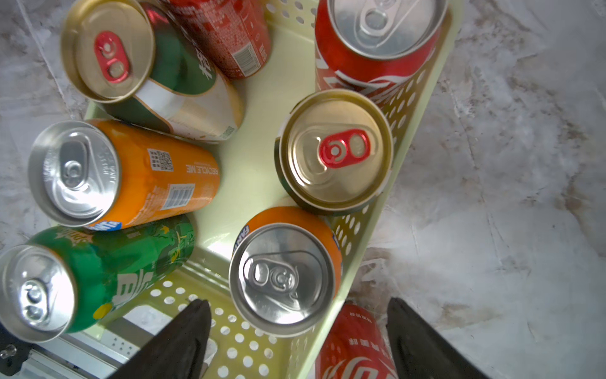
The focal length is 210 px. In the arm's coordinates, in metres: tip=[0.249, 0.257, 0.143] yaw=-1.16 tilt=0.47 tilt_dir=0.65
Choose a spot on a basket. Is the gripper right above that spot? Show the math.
Basket: pixel (253, 354)
Spot straight below the gripper: (303, 294)
Offset right in the image ≈ -0.050 m
Offset up in the image ≈ -0.085 m
Image right, in the arm's axes = (cos(yaw), sin(yaw)) = (cos(-1.16), sin(-1.16)) = (0.399, -0.917)
Image up, in the arm's axes = (-sin(yaw), cos(yaw)) = (0.917, 0.399)
Move = offset right · image right + offset up · image up = -0.050 · (0.399, -0.917) + (-0.085) · (0.917, 0.399) = (-0.098, 0.012) m
New position = tip + move = (0.249, 0.257) + (-0.098, 0.012) = (0.151, 0.269) m
Length of the move = √((-0.098)² + 0.012²) = 0.099 m
Lined up (within 0.02 m)? 0.099 ≥ 0.02, so no
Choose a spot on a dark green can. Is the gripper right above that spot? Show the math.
Dark green can: pixel (76, 273)
Spot straight below the gripper: (303, 294)
Offset right in the image ≈ -0.130 m
Offset up in the image ≈ 0.004 m
Image right, in the arm's axes = (cos(yaw), sin(yaw)) = (cos(-1.16), sin(-1.16)) = (0.399, -0.917)
Image up, in the arm's axes = (-sin(yaw), cos(yaw)) = (0.917, 0.399)
Move = offset right · image right + offset up · image up = -0.130 · (0.399, -0.917) + 0.004 · (0.917, 0.399) = (-0.048, 0.121) m
New position = tip + move = (0.249, 0.257) + (-0.048, 0.121) = (0.201, 0.378) m
Length of the move = √((-0.048)² + 0.121²) = 0.130 m
Lined up (within 0.02 m)? 0.130 ≥ 0.02, so no
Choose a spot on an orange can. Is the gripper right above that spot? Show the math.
Orange can: pixel (114, 175)
Spot straight below the gripper: (303, 294)
Offset right in the image ≈ -0.102 m
Offset up in the image ≈ 0.056 m
Image right, in the arm's axes = (cos(yaw), sin(yaw)) = (cos(-1.16), sin(-1.16)) = (0.399, -0.917)
Image up, in the arm's axes = (-sin(yaw), cos(yaw)) = (0.917, 0.399)
Move = offset right · image right + offset up · image up = -0.102 · (0.399, -0.917) + 0.056 · (0.917, 0.399) = (0.011, 0.116) m
New position = tip + move = (0.249, 0.257) + (0.011, 0.116) = (0.260, 0.373) m
Length of the move = √(0.011² + 0.116²) = 0.117 m
Lined up (within 0.02 m)? 0.117 ≥ 0.02, so no
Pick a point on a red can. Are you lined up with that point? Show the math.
Red can: pixel (226, 25)
Spot straight below the gripper: (303, 294)
Offset right in the image ≈ -0.056 m
Offset up in the image ≈ 0.153 m
Image right, in the arm's axes = (cos(yaw), sin(yaw)) = (cos(-1.16), sin(-1.16)) = (0.399, -0.917)
Image up, in the arm's axes = (-sin(yaw), cos(yaw)) = (0.917, 0.399)
Move = offset right · image right + offset up · image up = -0.056 · (0.399, -0.917) + 0.153 · (0.917, 0.399) = (0.118, 0.112) m
New position = tip + move = (0.249, 0.257) + (0.118, 0.112) = (0.367, 0.369) m
Length of the move = √(0.118² + 0.112²) = 0.163 m
Lined up (within 0.02 m)? 0.163 ≥ 0.02, so no
